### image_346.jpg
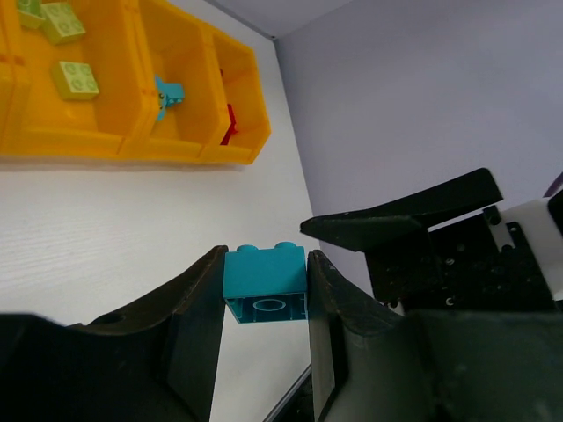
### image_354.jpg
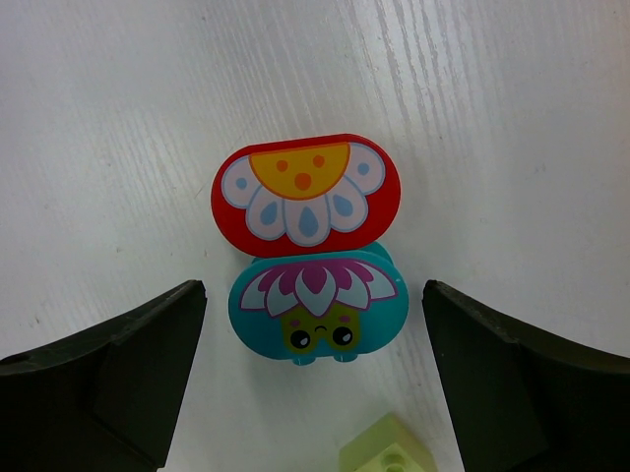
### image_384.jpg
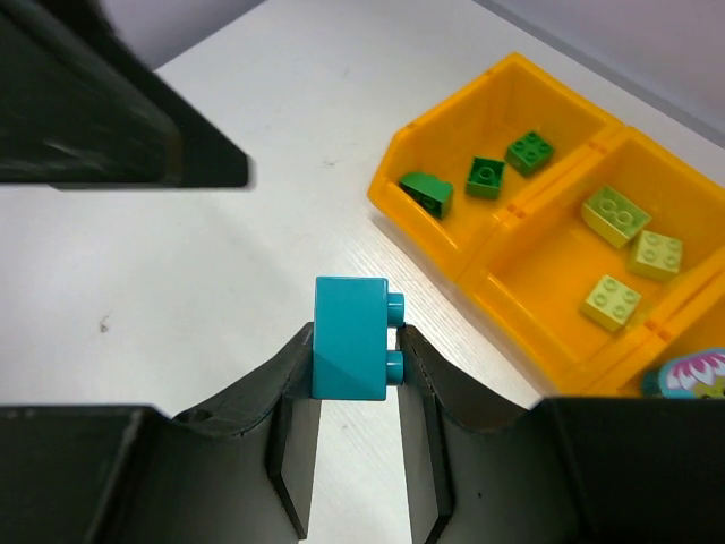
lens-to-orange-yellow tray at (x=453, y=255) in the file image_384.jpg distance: 360 mm
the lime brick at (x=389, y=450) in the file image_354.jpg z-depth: 158 mm
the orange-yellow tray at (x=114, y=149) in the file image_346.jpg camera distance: 346 mm
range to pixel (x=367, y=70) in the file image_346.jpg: 759 mm
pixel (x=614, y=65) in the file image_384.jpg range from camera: 489 mm
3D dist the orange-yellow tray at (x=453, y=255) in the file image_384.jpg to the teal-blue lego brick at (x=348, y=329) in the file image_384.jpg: 257 mm
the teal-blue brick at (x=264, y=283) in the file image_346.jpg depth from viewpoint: 127 mm
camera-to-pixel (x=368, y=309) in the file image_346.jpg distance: 81 mm
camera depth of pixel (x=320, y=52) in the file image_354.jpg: 148 mm
